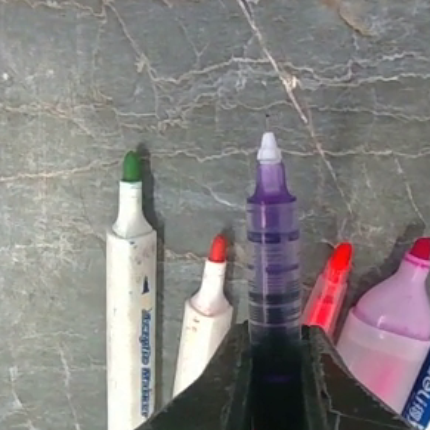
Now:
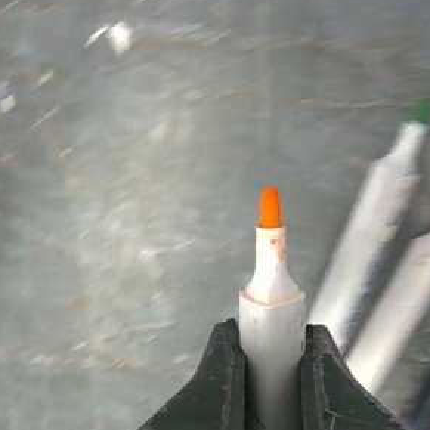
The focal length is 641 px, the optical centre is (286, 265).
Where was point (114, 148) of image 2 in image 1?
out of view
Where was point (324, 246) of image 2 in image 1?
[86, 324]
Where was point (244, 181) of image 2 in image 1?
out of view
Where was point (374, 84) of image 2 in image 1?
[87, 144]
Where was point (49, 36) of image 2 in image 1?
out of view
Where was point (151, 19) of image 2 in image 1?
out of view
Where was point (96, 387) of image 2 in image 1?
out of view
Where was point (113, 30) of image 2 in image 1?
out of view
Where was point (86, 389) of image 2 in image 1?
out of view
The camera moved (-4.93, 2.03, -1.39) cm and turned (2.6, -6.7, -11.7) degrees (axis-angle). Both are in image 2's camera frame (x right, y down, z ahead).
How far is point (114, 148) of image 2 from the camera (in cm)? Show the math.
In image 1: out of view, so can't triangulate
Depth ≈ 19.6 cm
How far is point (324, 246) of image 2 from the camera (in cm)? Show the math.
In image 1: (86, 324)
Lens distortion: small
Corrected for the turn = (86, 324) rotated by (-2.6, 6.7, 11.7) degrees = (154, 318)
Disparity in x = 154 - 324 = -170 px
Pixels from centre = 154 - 286 = -132 px
Depth = (focal length × move right - pixels from centre × move ahead) / disparity = (641 × (-4.93) - (-132) × (-1.39)) / (-170) = (-3160.13 - 183.48) / (-170) = -3343.61 / (-170) = 19.7 cm
